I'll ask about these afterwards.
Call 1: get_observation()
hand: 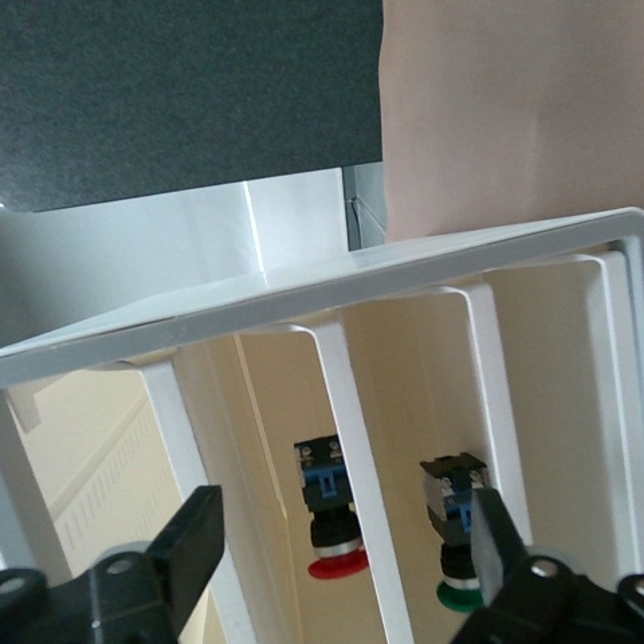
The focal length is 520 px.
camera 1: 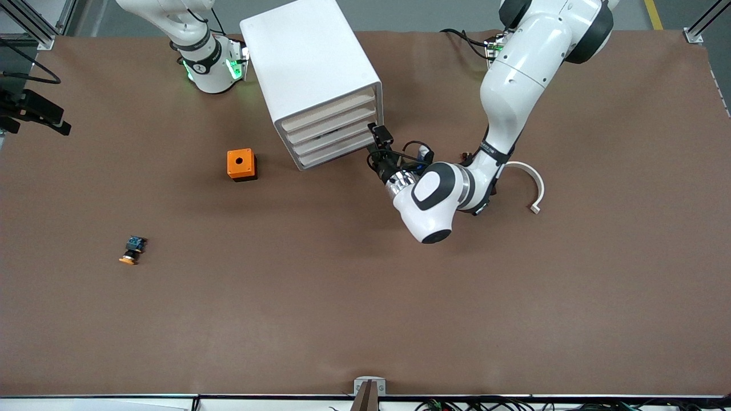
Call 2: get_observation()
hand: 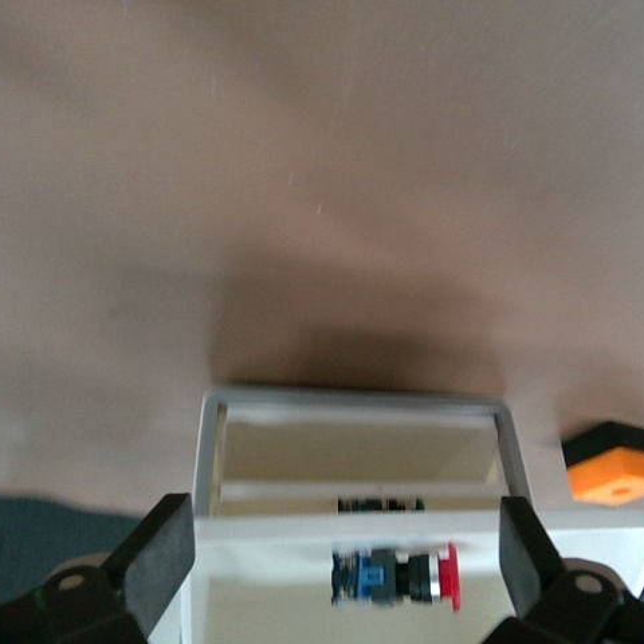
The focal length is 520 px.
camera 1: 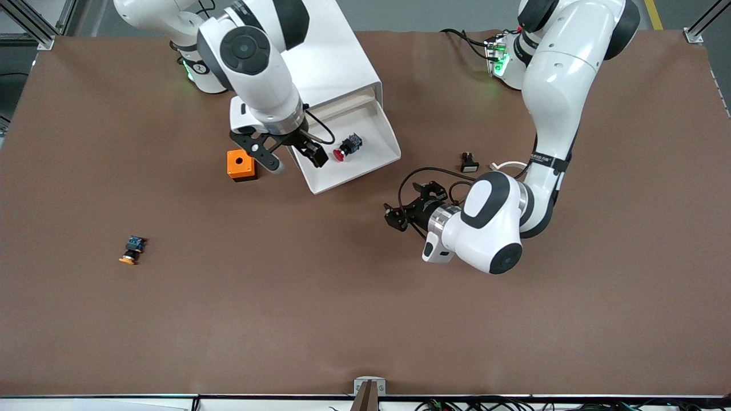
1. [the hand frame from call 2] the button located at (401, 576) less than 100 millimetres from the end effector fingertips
nope
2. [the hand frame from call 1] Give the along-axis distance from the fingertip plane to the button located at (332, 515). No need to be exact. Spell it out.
one hundred thirty-one millimetres
